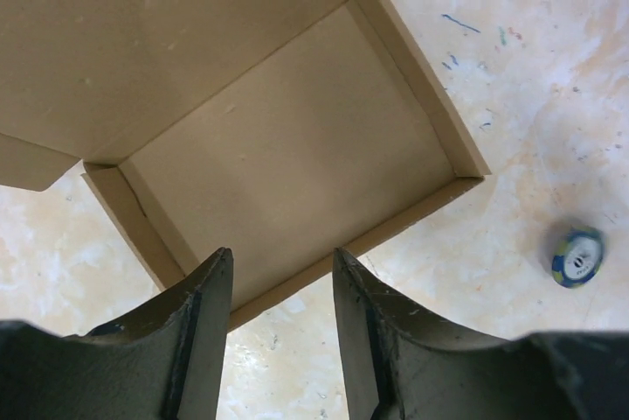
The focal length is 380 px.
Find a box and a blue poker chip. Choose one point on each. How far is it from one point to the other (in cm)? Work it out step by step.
Box: pixel (256, 120), depth: about 24.5 cm
Blue poker chip: pixel (580, 251), depth: about 23.2 cm
Difference across the image: about 21.9 cm
Depth difference = 24.5 - 23.2 = 1.3 cm
Total distance = sqrt(difference across the image^2 + depth difference^2) = sqrt(21.9^2 + 1.3^2) = 21.9 cm
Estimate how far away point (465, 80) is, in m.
0.228
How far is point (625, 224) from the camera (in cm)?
23.0
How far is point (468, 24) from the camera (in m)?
0.224
